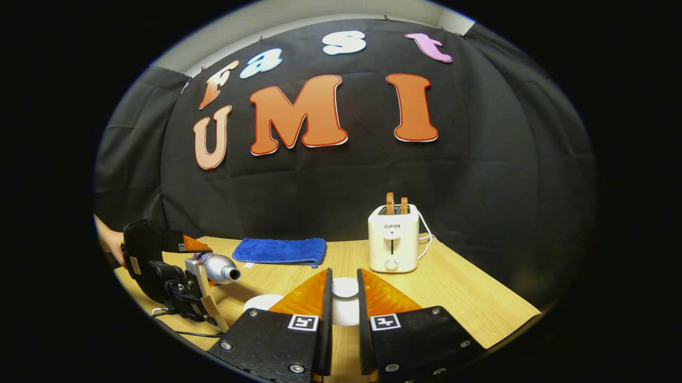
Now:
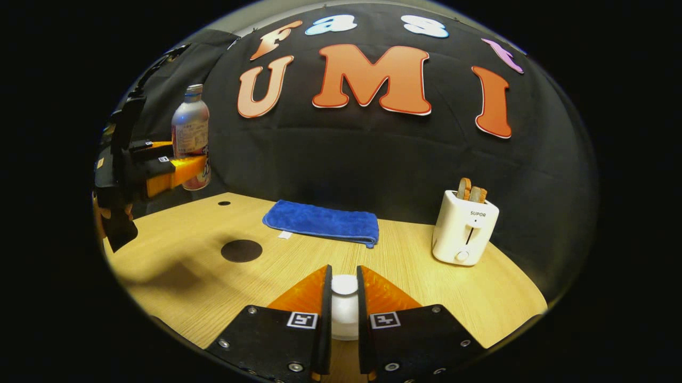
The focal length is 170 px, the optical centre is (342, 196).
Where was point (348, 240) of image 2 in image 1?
[296, 264]
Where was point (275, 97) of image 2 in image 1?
[223, 149]
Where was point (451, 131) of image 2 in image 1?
[371, 151]
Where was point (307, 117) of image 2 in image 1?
[250, 165]
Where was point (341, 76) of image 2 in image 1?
[269, 122]
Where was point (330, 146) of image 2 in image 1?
[271, 187]
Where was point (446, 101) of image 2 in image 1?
[362, 123]
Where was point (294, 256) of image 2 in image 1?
[254, 280]
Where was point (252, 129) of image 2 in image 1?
[211, 179]
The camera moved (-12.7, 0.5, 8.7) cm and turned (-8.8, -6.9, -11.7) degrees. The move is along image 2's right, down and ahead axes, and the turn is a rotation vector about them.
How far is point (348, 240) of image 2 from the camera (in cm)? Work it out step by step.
Same point in image 1: (296, 264)
Lens distortion: too large to triangulate
Depth ≈ 41.4 cm
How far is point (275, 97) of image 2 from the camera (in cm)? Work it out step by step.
Same point in image 1: (223, 149)
Lens distortion: too large to triangulate
Depth ≈ 48.7 cm
